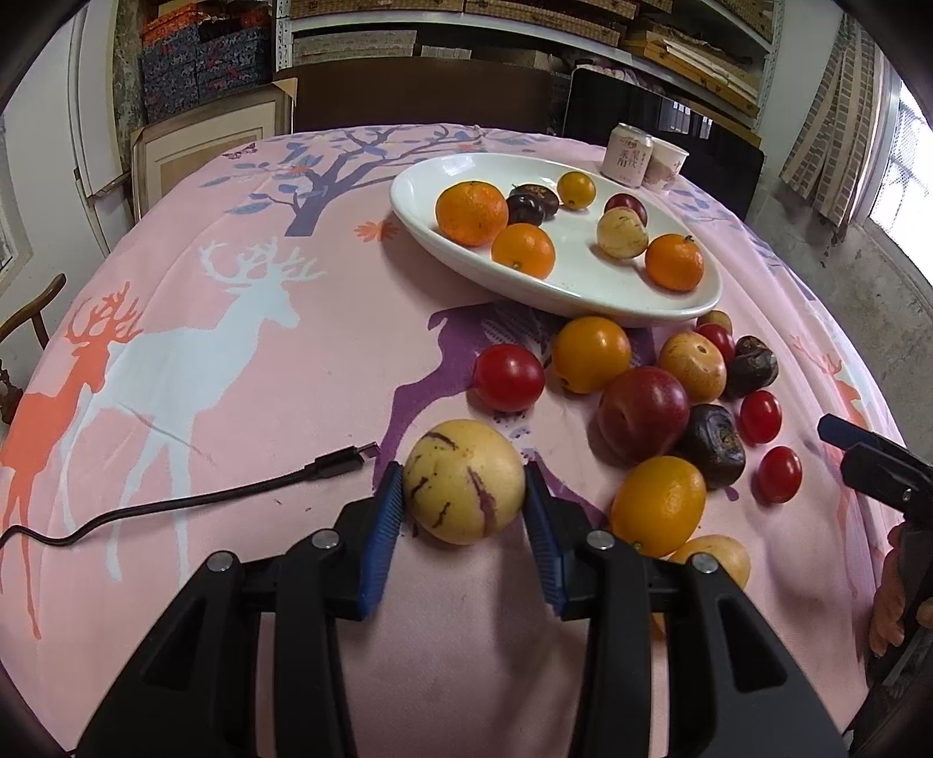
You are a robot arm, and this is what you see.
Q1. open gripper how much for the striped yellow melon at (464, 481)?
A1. 3.7 centimeters

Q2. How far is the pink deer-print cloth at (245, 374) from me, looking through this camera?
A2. 15.2 centimeters

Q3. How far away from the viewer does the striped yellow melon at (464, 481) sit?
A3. 10.0 centimeters

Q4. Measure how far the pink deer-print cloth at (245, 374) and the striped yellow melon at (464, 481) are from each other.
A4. 12.2 centimeters

